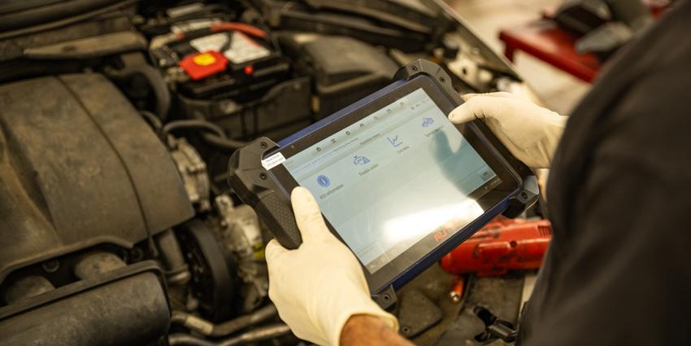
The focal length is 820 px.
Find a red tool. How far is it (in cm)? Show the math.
Pixel: (501, 248)
Edge pixels: (441, 265), (551, 234)
Apparent size = sqrt((551 - 441)^2 + (265 - 234)^2) = 114 px
Actual size ≈ 14.3 cm
Depth = focal length * actual size / apparent size = 820 * 14.3 / 114 = 102.9 cm
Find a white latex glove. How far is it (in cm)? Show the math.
Pixel: (515, 124)
Edge pixels: (462, 96), (557, 144)
Apparent size = sqrt((557 - 462)^2 + (144 - 96)^2) = 106 px
Actual size ≈ 12.1 cm
Depth = focal length * actual size / apparent size = 820 * 12.1 / 106 = 93.6 cm
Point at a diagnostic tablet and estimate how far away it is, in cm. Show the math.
Pixel: (399, 177)
Edge pixels: (231, 164), (536, 186)
Apparent size = sqrt((536 - 231)^2 + (186 - 164)^2) = 306 px
Actual size ≈ 33.6 cm
Depth = focal length * actual size / apparent size = 820 * 33.6 / 306 = 90.0 cm
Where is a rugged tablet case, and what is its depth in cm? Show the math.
Pixel: (280, 203)
Edge pixels: (238, 196), (521, 162)
Apparent size = sqrt((521 - 238)^2 + (196 - 162)^2) = 285 px
Actual size ≈ 29.2 cm
Depth = focal length * actual size / apparent size = 820 * 29.2 / 285 = 84.0 cm
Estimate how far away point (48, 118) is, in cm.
105.2
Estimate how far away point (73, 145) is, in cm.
102.3
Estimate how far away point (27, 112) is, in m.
1.06
